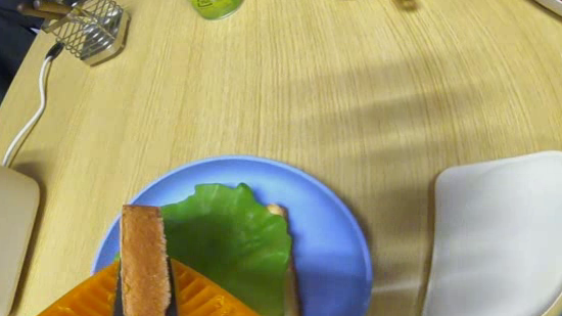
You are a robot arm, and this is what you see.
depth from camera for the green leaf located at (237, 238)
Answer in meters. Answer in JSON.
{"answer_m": 0.208}
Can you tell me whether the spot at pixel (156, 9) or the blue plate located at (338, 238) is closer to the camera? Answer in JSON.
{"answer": "blue plate located at (338, 238)"}
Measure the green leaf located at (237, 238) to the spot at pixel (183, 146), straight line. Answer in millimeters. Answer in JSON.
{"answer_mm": 131}
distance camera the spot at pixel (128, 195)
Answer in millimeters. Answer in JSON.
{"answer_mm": 291}
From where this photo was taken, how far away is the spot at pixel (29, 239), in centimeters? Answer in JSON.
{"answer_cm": 28.1}
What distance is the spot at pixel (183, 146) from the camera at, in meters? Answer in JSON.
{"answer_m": 0.298}
